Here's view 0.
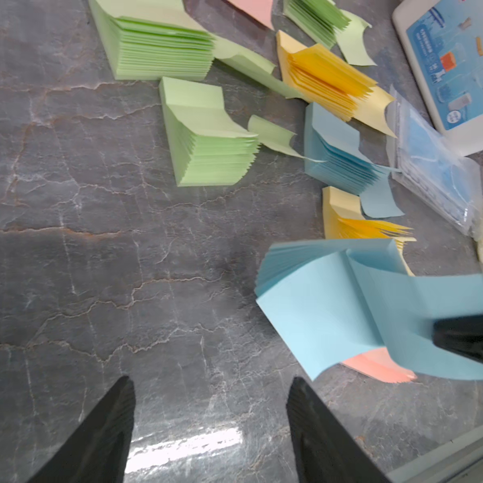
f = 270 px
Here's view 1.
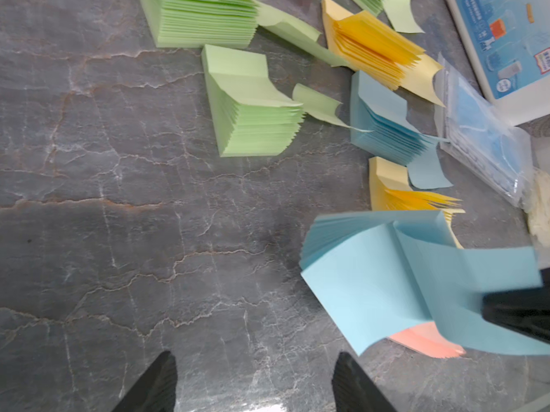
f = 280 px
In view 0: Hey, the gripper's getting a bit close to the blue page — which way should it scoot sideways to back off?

Left.

